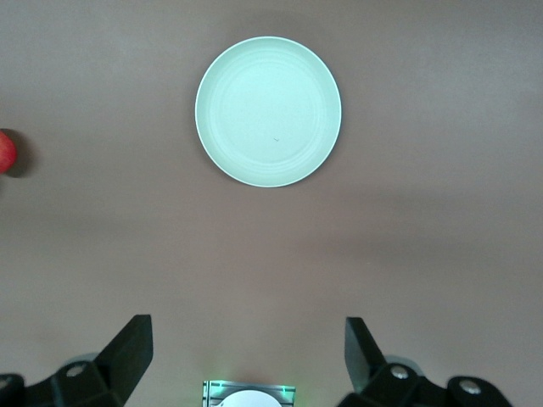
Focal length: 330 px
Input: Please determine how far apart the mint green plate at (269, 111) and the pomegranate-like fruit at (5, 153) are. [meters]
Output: Roughly 0.417 m
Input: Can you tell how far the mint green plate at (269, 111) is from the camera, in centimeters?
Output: Roughly 52.4 cm
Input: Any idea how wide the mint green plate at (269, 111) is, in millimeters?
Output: Roughly 228 mm
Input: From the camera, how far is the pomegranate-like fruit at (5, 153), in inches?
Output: Roughly 19.9 in
